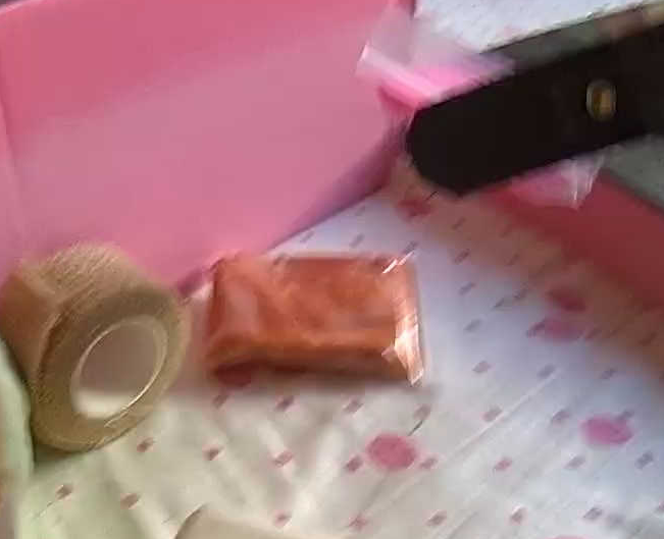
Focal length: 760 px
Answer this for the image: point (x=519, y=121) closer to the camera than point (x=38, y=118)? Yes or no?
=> Yes
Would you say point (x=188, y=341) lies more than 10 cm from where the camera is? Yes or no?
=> Yes
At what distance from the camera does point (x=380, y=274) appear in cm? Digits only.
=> 22.5
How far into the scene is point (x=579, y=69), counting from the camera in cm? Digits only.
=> 10.3
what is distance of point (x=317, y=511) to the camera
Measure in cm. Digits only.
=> 17.4
